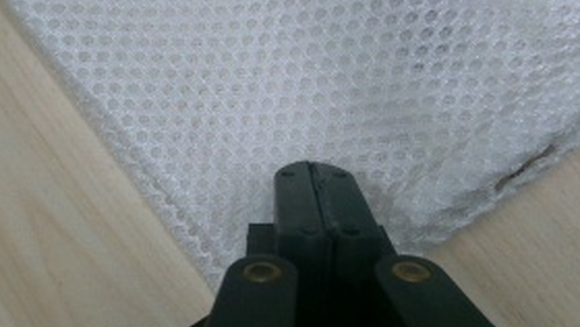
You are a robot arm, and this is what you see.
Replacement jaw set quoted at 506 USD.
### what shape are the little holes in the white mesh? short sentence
The holes are roundish, a bit like a honeycomb.

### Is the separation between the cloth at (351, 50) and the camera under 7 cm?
no

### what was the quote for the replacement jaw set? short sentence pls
The replacement jaw set was quoted at 506 USD.

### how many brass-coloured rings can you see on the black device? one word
Two

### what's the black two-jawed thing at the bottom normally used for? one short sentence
It's used for gripping and picking up objects.

